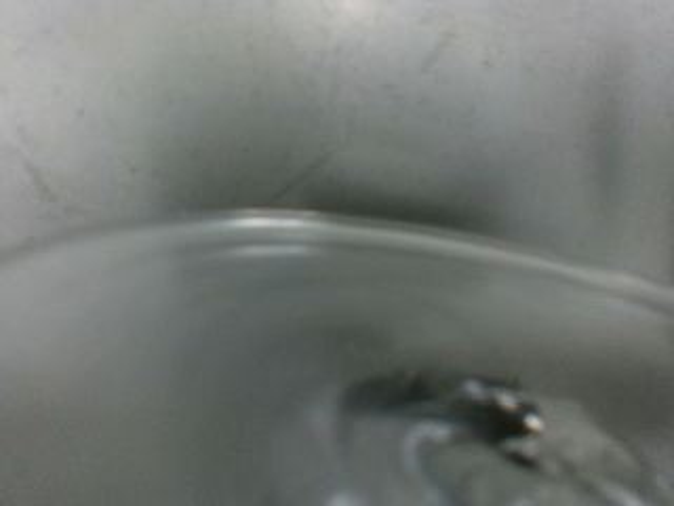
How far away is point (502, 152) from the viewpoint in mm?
81

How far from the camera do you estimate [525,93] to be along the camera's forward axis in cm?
8.0

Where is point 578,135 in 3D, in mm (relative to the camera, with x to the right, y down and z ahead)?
(30, -15, 84)

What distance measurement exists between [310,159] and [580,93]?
0.118ft

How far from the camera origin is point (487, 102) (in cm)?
7.9

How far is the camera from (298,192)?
0.246ft

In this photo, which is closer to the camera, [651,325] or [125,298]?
[125,298]

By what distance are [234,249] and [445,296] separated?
28 mm

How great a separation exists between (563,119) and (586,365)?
3.5 centimetres

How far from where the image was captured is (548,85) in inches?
3.18

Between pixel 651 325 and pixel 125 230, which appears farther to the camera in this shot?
pixel 651 325

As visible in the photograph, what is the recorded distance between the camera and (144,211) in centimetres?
7.1

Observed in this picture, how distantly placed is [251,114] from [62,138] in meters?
0.019

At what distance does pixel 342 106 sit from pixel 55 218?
0.033 meters

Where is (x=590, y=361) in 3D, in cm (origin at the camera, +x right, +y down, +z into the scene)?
(3.5, 1.6, 9.3)

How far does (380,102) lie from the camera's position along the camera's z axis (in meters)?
0.075

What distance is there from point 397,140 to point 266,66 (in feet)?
0.057

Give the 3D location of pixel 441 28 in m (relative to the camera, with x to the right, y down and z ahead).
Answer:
(0.011, -0.026, 0.075)

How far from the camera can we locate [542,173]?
8.4 cm

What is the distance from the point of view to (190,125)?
0.069 meters
